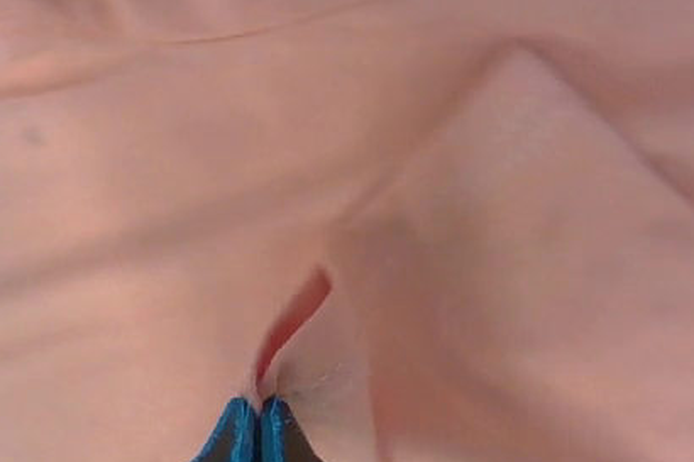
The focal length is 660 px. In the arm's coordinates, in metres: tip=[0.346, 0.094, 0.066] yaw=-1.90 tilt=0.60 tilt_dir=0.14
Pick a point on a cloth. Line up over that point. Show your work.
Cloth: pixel (27, 236)
Where the gripper would land: (306, 345)
Offset right in the image ≈ -0.094 m
Offset up in the image ≈ 0.026 m
Image right, in the arm's axes = (cos(yaw), sin(yaw)) = (cos(-1.90), sin(-1.90)) = (-0.323, -0.946)
Image up, in the arm's axes = (-sin(yaw), cos(yaw)) = (0.946, -0.323)
Move = offset right · image right + offset up · image up = -0.094 · (-0.323, -0.946) + 0.026 · (0.946, -0.323) = (0.055, 0.081) m
Goal = tip + move = (0.346, 0.094) + (0.055, 0.081) = (0.401, 0.175) m
Length of the move = √(0.055² + 0.081²) = 0.098 m
Lined up already (within 0.02 m)? 0.098 ≥ 0.02, so no
